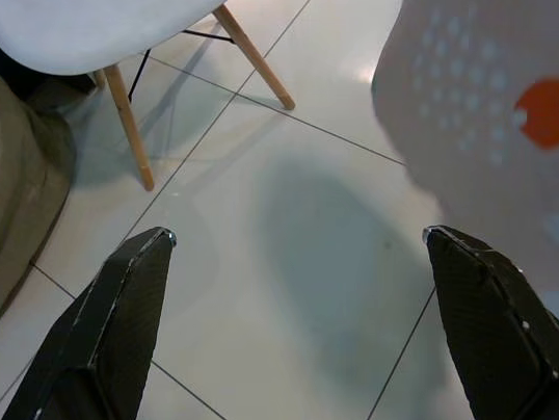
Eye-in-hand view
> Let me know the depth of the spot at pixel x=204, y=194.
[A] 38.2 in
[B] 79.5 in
A
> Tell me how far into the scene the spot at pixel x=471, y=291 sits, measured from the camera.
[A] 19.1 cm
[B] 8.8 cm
B
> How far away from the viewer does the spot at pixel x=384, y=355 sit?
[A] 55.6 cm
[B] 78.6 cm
B
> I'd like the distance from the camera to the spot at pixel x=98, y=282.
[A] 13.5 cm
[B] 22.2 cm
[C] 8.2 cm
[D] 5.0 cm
C
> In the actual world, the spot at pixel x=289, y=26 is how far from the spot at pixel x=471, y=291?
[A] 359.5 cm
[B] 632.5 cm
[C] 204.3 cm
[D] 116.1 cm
D
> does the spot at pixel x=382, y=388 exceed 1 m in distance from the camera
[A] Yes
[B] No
B
